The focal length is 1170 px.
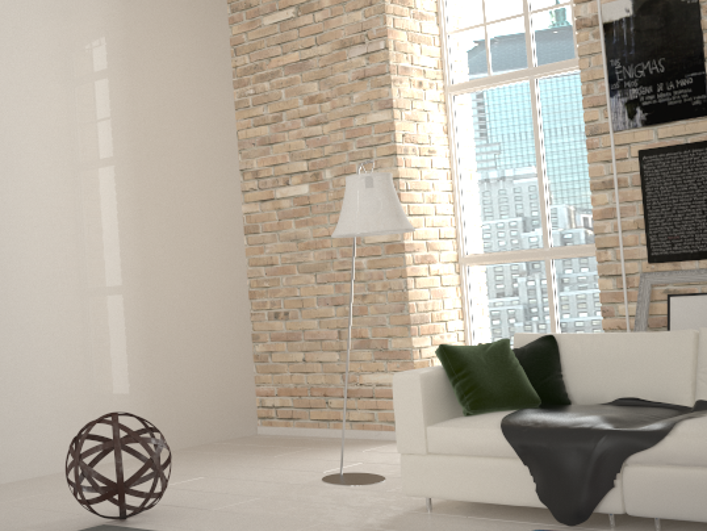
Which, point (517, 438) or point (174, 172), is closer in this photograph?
point (517, 438)

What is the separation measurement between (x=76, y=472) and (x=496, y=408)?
2.07 meters

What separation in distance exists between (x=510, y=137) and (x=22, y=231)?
3509 millimetres

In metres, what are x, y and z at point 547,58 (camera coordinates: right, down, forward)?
(1.34, -1.45, 8.34)

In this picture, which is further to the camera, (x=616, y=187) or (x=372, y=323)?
(x=372, y=323)

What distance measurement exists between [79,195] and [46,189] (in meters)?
0.28

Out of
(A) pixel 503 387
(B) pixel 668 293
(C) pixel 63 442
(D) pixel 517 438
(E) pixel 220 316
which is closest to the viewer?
(D) pixel 517 438

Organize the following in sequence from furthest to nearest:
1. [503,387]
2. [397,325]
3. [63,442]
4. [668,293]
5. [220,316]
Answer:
[220,316], [397,325], [63,442], [668,293], [503,387]

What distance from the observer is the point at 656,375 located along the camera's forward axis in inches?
226

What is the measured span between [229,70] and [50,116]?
1854mm

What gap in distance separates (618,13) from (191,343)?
383cm

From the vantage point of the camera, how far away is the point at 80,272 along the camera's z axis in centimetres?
799

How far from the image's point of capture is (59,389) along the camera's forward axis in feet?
25.5

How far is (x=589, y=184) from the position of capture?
8180 millimetres

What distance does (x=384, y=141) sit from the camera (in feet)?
27.5

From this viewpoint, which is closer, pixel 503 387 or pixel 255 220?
pixel 503 387

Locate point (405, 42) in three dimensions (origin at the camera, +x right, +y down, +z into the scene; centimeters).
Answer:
(37, -161, 848)

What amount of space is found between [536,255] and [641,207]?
51.3 inches

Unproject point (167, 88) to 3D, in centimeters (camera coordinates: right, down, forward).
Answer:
(-141, -134, 875)

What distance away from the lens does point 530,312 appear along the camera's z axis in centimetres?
850

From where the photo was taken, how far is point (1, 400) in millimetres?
7422

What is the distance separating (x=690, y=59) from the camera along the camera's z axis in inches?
274

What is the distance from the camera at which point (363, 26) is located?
846 cm
